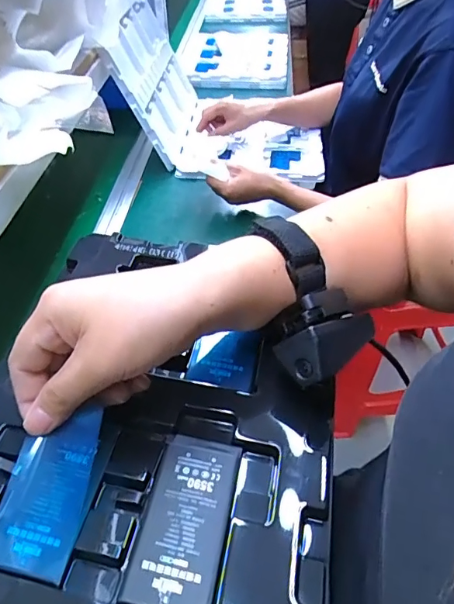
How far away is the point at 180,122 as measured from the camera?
961 millimetres

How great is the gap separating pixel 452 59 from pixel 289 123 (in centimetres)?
44.0

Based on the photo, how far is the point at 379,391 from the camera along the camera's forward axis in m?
1.256

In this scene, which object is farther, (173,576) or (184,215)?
(184,215)

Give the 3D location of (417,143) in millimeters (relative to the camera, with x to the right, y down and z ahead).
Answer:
(256, -215, 610)

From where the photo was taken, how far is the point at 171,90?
0.973m

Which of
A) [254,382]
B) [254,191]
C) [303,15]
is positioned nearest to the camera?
[254,382]

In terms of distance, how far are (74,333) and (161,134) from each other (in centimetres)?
69.6

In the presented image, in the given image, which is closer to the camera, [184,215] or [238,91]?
[184,215]

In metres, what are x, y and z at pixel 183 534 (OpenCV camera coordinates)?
(-0.022, 0.118, 0.243)

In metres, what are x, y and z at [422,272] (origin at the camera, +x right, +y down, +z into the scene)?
(0.127, -0.020, 0.302)

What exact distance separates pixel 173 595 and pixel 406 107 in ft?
2.066

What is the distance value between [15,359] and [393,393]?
3.785 feet

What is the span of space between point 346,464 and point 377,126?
3.050ft

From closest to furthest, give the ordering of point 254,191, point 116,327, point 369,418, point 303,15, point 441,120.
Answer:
point 116,327
point 441,120
point 254,191
point 369,418
point 303,15

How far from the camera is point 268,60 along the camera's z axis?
1264mm

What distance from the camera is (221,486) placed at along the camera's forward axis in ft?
0.854

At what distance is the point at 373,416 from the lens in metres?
1.289

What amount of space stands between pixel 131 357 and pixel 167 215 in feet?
1.905

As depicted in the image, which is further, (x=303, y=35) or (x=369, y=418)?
(x=303, y=35)

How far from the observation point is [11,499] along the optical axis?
0.253 meters

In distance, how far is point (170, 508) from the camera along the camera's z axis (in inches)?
9.92

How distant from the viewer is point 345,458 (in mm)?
1325
